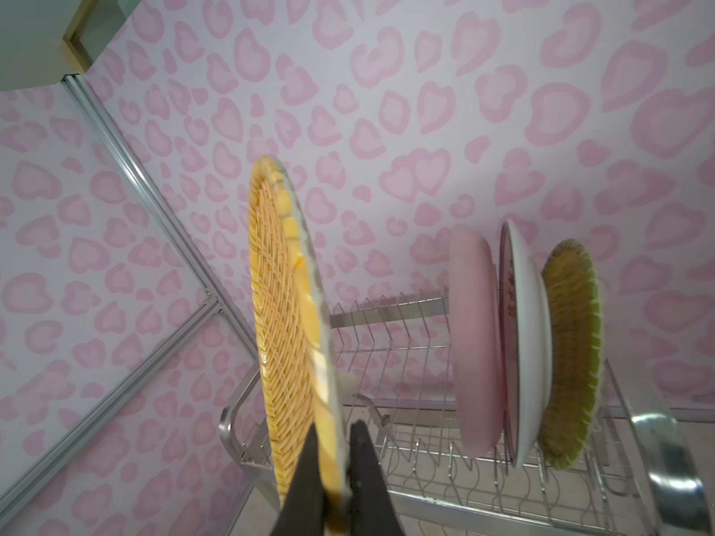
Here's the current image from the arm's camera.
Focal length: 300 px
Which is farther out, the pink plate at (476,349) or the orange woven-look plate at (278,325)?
It would be the pink plate.
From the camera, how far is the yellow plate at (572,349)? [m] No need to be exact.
It's roughly 0.23 m from the lens.
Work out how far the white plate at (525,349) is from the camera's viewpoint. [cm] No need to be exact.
The camera is 20 cm from the white plate at (525,349).
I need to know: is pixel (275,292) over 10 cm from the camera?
yes
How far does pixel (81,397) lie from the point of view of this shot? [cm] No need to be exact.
Estimated at 53 cm.
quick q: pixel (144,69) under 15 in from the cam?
no
